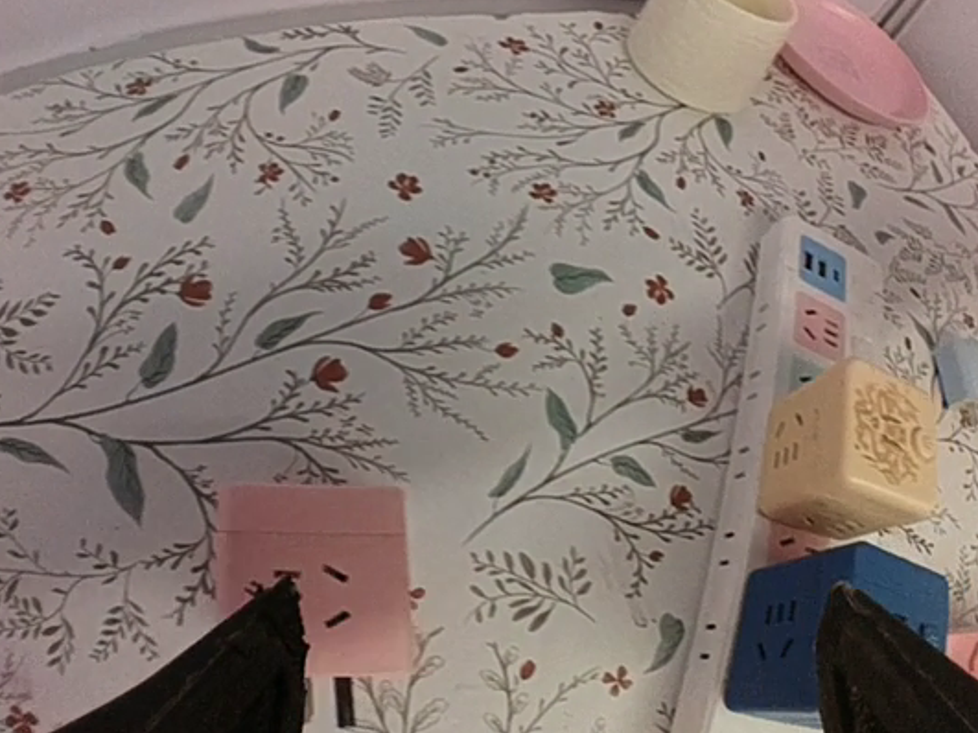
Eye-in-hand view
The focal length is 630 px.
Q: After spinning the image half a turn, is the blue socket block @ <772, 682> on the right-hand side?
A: no
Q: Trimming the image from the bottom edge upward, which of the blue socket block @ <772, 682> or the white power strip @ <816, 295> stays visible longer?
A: the white power strip
